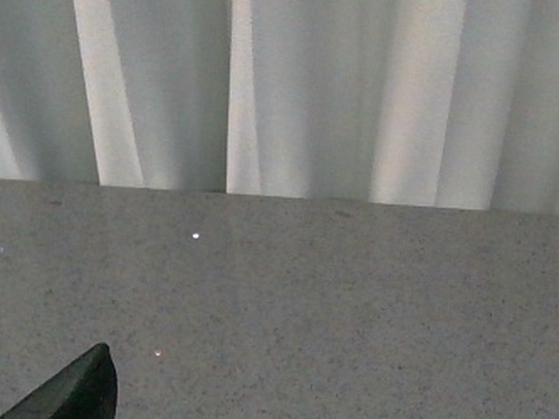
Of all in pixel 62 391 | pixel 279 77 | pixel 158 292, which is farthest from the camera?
pixel 279 77

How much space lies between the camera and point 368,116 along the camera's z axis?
0.663 m

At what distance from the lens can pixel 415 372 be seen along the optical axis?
0.468 m

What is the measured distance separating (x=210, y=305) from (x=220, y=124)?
8.91 inches

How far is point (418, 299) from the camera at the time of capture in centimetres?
54.3

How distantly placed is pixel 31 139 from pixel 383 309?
40.3cm

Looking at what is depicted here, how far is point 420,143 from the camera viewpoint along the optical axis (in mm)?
643

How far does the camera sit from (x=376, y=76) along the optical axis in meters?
0.634

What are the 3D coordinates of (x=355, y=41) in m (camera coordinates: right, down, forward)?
(0.070, -0.156, 0.620)

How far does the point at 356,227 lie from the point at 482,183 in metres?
0.138

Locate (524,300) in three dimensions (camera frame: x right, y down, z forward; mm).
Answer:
(204, 76, 542)

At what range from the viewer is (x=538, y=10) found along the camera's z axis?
575 mm

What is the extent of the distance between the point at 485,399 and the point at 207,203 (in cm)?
34.7

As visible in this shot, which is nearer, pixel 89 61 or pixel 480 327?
pixel 480 327

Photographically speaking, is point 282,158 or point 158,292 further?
point 282,158

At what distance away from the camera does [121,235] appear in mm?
628

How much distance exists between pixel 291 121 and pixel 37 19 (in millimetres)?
252

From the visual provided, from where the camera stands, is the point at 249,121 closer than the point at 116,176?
Yes

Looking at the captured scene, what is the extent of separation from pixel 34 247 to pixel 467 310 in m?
0.381

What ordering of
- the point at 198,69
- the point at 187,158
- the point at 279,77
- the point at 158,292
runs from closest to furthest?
1. the point at 158,292
2. the point at 279,77
3. the point at 198,69
4. the point at 187,158

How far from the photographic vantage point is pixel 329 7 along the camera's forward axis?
0.599 m

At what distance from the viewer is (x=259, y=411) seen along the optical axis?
0.440m

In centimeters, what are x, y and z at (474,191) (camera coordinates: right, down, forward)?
(19.8, -1.8, 67.0)
